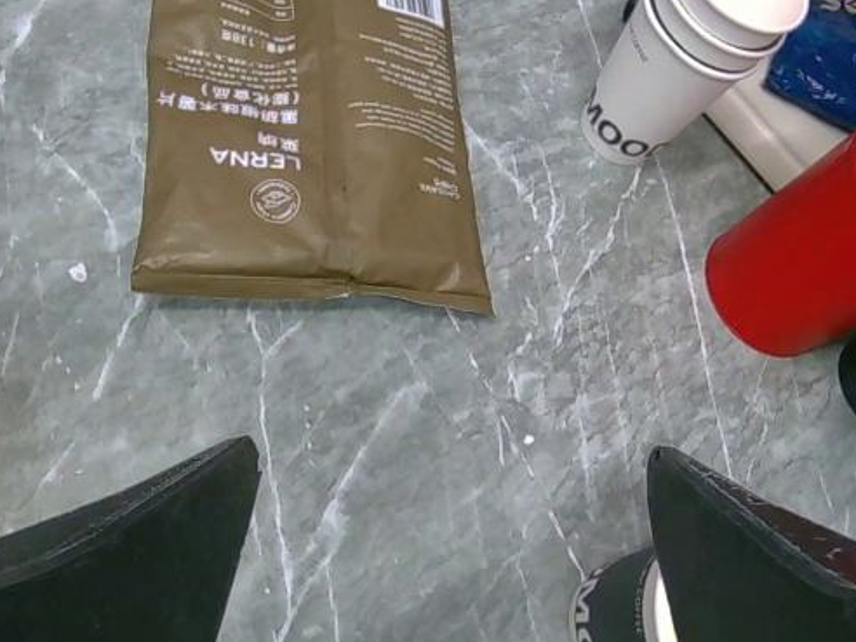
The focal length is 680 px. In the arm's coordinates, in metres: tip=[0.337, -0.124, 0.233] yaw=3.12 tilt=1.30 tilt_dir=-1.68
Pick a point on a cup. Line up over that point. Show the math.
Cup: at (623, 627)
Where the gripper would land: (327, 573)
Gap right in the picture: about 0.124 m
Gap up in the picture: about -0.025 m
Picture right, in the arm's axes = (cos(yaw), sin(yaw)) = (cos(3.12), sin(3.12)) = (-1.000, 0.022)
Picture up, in the arm's axes = (-sin(yaw), cos(yaw)) = (-0.022, -1.000)
Move = gap right * picture right + gap up * picture up = 0.124 * (-1.000, 0.022) + (-0.025) * (-0.022, -1.000) = (-0.123, 0.028) m
Goal = tip + move = (0.337, -0.124) + (-0.123, 0.028) = (0.214, -0.096) m
Length of the move = sqrt((-0.123)^2 + 0.028^2) = 0.126 m
Lined up already (within 0.02 m)? 0.126 >= 0.02, so no
